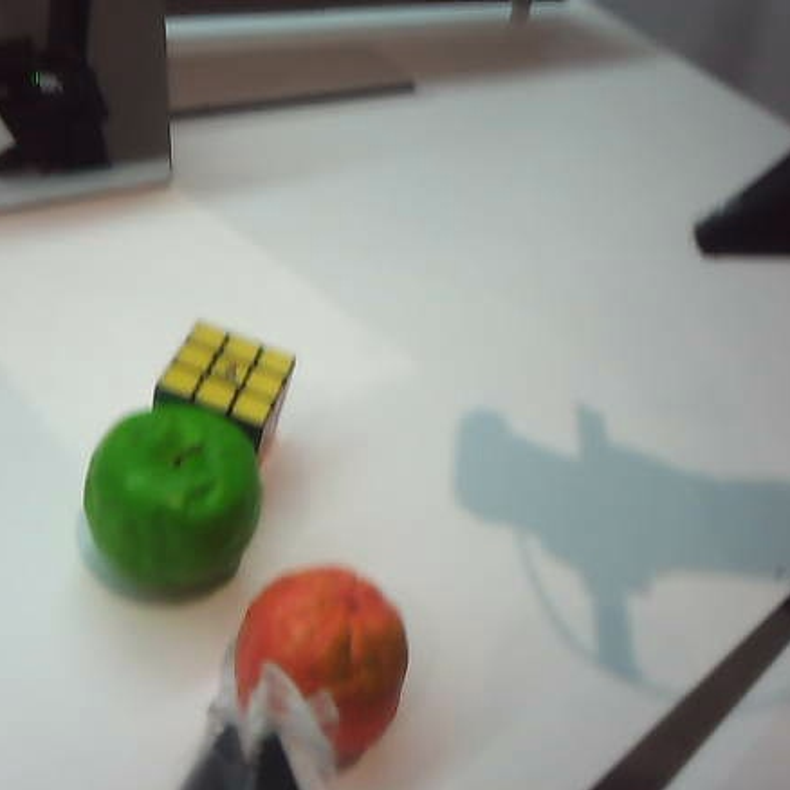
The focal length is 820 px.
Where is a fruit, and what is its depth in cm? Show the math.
Location: (320, 623)
Opposite edges: (249, 609), (397, 697)
Size in the image = sqrt((397 - 249)^2 + (697 - 609)^2) = 172 px
Real size ≈ 6.8 cm
Distance = focal length * real size / size in the image = 820 * 6.8 / 172 = 32.4 cm
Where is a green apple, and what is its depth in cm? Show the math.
Location: (172, 504)
Opposite edges: (83, 499), (260, 499)
Size in the image = 260 - 83 = 177 px
Real size ≈ 7.7 cm
Distance = focal length * real size / size in the image = 820 * 7.7 / 177 = 35.7 cm
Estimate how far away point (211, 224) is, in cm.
60.0
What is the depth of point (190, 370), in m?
0.41
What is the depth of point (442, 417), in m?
0.52
